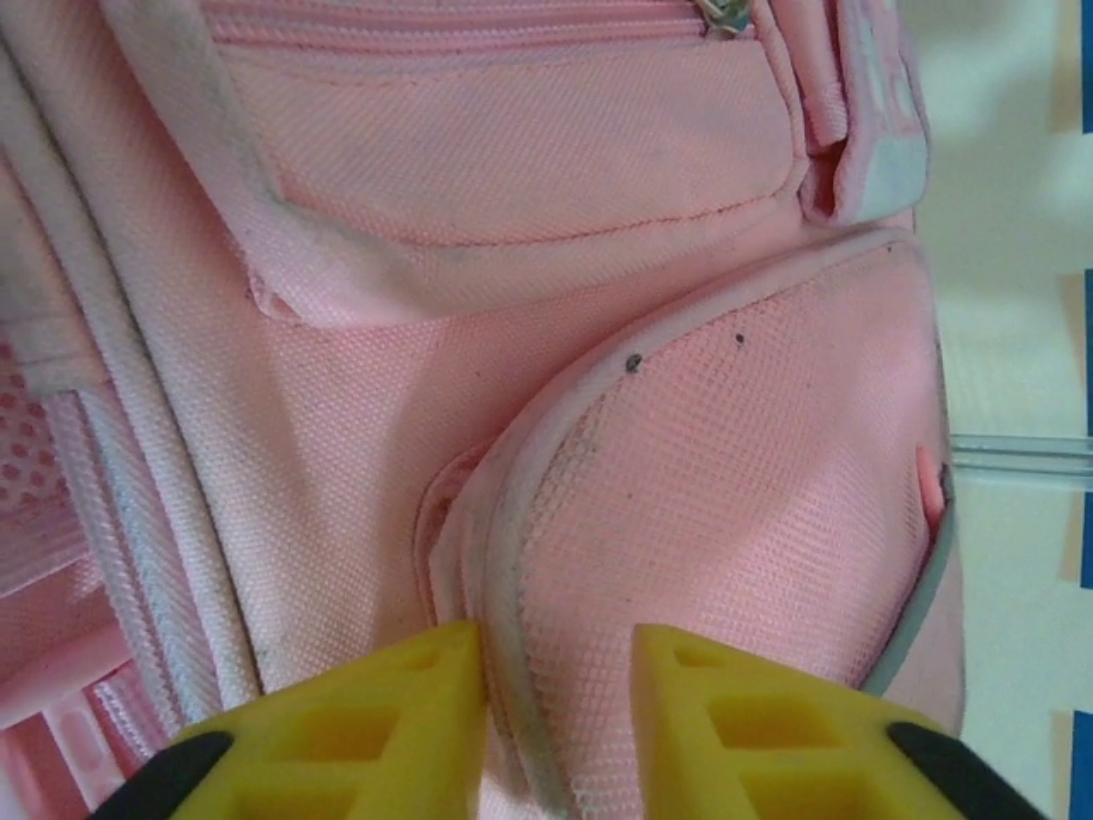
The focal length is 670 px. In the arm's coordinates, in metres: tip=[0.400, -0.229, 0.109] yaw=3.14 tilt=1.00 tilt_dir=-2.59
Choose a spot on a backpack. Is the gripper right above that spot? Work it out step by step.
Backpack: at (514, 315)
Going straight down, the gripper lands at: (541, 650)
Offset right in the image ~ 0.016 m (as if seen from straight overhead; perspective puts the point's pixel left of the landing spot)
Offset up in the image ~ 0.051 m
Image right, in the arm's axes = (cos(yaw), sin(yaw)) = (cos(3.14), sin(3.14)) = (-1.000, 0.002)
Image up, in the arm's axes = (-sin(yaw), cos(yaw)) = (-0.002, -1.000)
Move = offset right * image right + offset up * image up = 0.016 * (-1.000, 0.002) + 0.051 * (-0.002, -1.000) = (-0.016, -0.051) m
Target = tip + move = (0.400, -0.229) + (-0.016, -0.051) = (0.384, -0.280) m
Length of the move = sqrt((-0.016)**2 + (-0.051)**2) = 0.053 m
Lined up (within 0.02 m)? 0.053 >= 0.02, so no
